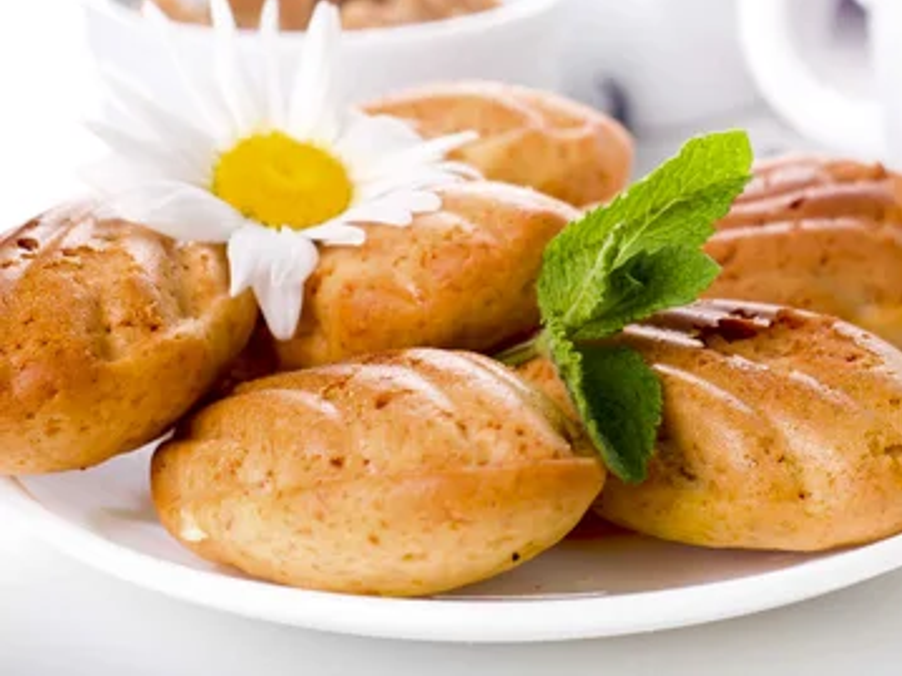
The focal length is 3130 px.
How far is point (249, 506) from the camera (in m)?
0.484
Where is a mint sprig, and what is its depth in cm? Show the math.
Location: (634, 287)
Edge pixels: (586, 430), (692, 139)
Apparent size = sqrt((692 - 586)**2 + (430 - 139)**2) = 310 px
Actual size ~ 5.1 cm
Distance from the camera = focal length * actual size / apparent size = 3130 * 5.1 / 310 = 51.5 cm
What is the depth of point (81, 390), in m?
0.498
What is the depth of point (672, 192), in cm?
51.6
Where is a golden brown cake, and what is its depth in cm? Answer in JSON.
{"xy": [787, 433], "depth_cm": 50.0}
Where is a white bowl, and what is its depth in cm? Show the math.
Location: (363, 51)
Edge pixels: (91, 6), (559, 11)
Apparent size = sqrt((559 - 91)**2 + (11 - 6)**2) = 468 px
Actual size ~ 9.9 cm
Distance from the camera = focal length * actual size / apparent size = 3130 * 9.9 / 468 = 66.2 cm
